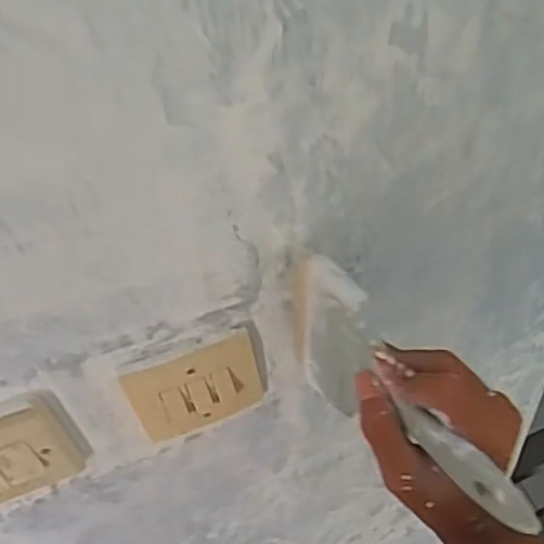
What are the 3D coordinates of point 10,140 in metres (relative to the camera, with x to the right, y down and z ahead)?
(-0.100, -0.049, 0.313)

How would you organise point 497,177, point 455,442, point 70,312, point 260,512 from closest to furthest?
point 455,442, point 70,312, point 497,177, point 260,512

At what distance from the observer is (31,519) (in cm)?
50.0

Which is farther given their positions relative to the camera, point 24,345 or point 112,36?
point 24,345

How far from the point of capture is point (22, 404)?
1.340 feet

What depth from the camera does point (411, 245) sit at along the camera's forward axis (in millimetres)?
445

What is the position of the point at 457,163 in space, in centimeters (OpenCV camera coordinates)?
(10.8, -6.2, 40.8)

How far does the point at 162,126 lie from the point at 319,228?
0.360ft

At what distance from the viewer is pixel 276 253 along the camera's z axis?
40.6 centimetres

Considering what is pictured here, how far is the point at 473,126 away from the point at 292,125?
0.11m

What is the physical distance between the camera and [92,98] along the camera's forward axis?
12.26 inches

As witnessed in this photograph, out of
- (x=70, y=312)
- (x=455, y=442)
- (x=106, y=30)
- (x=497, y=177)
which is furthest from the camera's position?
(x=497, y=177)

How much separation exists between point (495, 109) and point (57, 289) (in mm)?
248

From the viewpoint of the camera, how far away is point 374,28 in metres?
0.33

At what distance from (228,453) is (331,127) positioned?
27.9 centimetres

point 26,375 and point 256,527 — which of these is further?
point 256,527

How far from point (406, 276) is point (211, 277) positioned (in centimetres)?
13.7

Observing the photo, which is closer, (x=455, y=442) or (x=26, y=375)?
(x=455, y=442)

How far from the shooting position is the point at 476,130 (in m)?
0.40

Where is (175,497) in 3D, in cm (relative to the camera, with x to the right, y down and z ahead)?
(-7.6, 17.7, 54.8)

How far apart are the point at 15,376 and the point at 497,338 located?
1.216 feet

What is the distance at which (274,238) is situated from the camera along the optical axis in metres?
0.40

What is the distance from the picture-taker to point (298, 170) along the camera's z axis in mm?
370
